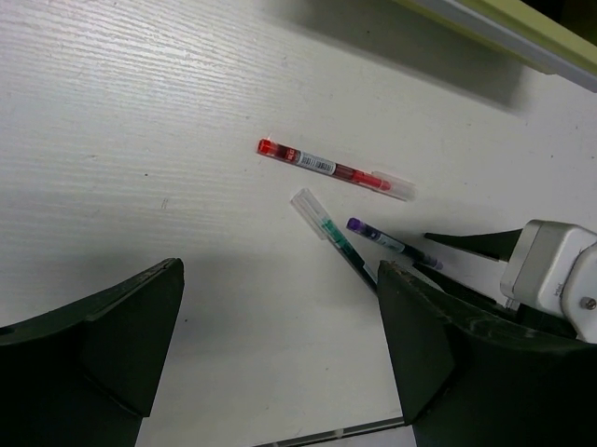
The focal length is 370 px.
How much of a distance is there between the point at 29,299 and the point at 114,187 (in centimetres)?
8.3

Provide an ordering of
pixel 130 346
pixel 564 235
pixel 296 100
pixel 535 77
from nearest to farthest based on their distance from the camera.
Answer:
pixel 130 346, pixel 564 235, pixel 296 100, pixel 535 77

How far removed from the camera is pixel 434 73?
11.61 inches

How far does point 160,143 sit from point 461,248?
235 millimetres

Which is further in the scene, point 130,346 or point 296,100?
point 296,100

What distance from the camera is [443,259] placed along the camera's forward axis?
0.348 meters

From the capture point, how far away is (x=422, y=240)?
33.1 cm

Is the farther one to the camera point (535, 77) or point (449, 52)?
point (535, 77)

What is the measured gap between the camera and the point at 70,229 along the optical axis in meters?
0.215

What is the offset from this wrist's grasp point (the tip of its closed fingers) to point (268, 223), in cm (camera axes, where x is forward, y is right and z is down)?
(11.6, -1.2, -1.9)

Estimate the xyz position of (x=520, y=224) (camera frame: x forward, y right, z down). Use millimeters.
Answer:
(386, 244, -2)

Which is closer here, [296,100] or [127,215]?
[127,215]

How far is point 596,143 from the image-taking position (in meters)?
0.407

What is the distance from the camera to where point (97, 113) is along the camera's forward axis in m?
0.207

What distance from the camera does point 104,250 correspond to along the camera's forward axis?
225 mm

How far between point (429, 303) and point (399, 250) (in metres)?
0.228

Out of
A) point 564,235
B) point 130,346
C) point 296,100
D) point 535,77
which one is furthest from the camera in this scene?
point 535,77

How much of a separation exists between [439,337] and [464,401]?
0.015 m

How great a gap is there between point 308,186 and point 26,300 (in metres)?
0.193

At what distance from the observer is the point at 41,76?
0.193 meters

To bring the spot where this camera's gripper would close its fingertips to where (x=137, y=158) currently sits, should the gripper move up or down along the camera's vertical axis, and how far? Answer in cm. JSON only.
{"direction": "up", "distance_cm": 5.8}

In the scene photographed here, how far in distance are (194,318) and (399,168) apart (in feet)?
0.654

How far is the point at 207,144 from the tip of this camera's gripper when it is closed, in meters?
0.121

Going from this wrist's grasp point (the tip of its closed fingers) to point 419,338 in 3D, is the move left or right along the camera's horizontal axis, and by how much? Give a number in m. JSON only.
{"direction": "right", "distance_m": 0.040}

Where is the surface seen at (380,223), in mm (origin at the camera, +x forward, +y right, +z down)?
(307, 74, -3)

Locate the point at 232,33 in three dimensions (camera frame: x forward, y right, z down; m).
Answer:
(0.226, -0.037, -0.121)

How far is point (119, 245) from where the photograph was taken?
0.228 m
